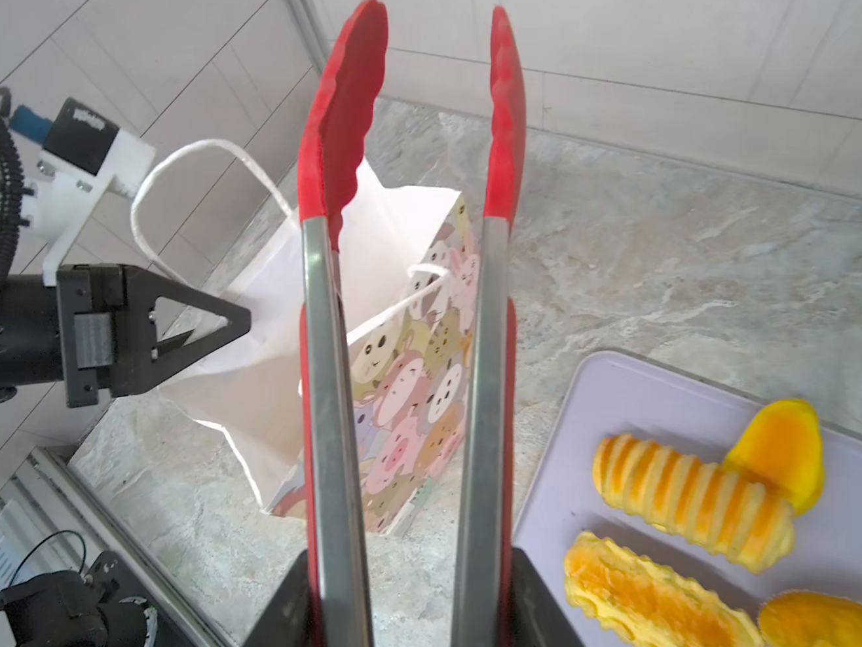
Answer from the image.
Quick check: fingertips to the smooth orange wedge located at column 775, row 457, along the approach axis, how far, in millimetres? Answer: 218 millimetres
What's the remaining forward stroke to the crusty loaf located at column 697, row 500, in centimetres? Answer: 19.1 centimetres
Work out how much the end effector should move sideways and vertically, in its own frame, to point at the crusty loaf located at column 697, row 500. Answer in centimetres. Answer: right 23.3 centimetres; down 18.8 centimetres
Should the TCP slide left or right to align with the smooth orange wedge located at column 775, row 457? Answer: right
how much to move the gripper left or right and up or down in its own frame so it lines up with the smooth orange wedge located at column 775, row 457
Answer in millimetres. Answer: right 311 millimetres; down 172 millimetres
